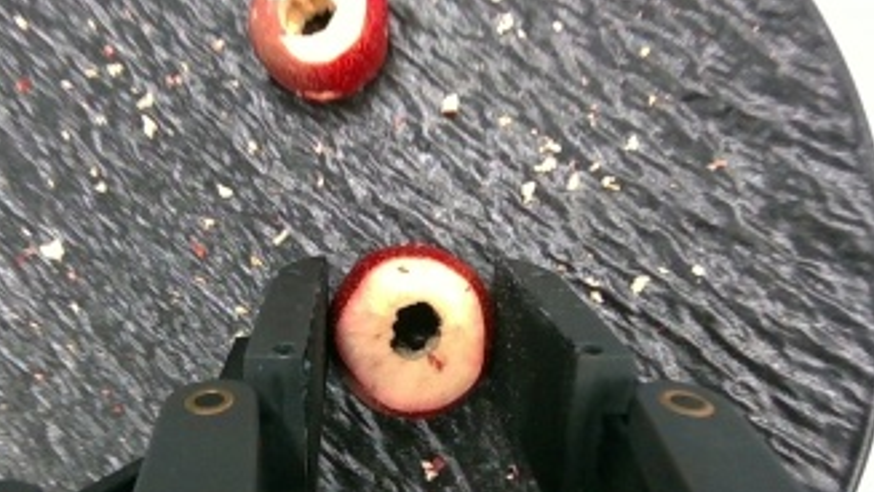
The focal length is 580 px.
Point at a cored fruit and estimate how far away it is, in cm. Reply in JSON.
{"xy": [410, 330], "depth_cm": 8.8}
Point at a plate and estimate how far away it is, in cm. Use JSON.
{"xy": [664, 135], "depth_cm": 11.2}
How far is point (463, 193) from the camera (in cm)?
12.1
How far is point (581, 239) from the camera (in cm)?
11.6
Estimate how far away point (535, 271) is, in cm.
9.5
